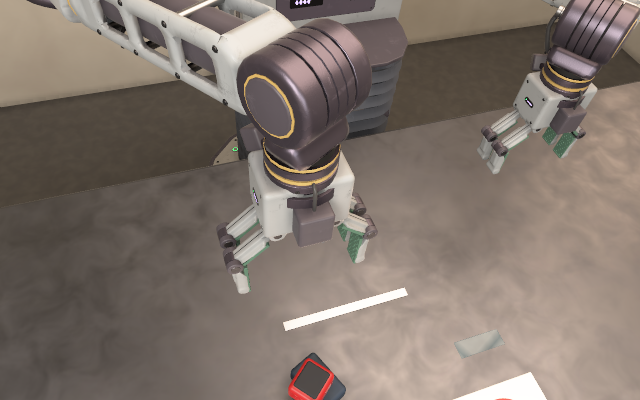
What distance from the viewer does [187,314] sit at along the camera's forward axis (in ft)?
2.421

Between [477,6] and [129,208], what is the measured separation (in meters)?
2.181

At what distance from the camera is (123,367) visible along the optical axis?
68.5 centimetres

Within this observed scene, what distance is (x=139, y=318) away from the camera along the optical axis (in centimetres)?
72.9

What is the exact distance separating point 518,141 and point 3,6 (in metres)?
1.838

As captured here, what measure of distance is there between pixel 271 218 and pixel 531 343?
0.524m

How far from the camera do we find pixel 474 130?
102.3cm

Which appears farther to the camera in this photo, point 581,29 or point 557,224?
point 557,224

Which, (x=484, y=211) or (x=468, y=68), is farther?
(x=468, y=68)

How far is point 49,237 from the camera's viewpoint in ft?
2.627

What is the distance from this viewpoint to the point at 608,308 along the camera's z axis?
2.602 ft

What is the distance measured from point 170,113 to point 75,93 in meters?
0.415

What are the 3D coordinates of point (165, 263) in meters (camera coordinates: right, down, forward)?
(-0.244, 0.100, 0.787)

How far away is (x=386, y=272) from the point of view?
80.5cm

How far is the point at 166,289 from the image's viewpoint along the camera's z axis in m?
0.760

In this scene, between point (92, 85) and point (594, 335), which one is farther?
point (92, 85)

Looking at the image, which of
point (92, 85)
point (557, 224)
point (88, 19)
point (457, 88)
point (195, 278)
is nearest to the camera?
point (88, 19)

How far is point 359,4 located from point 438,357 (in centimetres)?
69.4

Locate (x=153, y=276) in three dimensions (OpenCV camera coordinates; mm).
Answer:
(-258, 118, 772)

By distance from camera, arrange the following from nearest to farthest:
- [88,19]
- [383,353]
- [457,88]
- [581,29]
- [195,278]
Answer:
[88,19]
[581,29]
[383,353]
[195,278]
[457,88]

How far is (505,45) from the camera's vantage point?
256.5 centimetres

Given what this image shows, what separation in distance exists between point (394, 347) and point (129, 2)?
0.563m

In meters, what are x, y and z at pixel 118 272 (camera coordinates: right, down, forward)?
(-0.312, 0.112, 0.772)
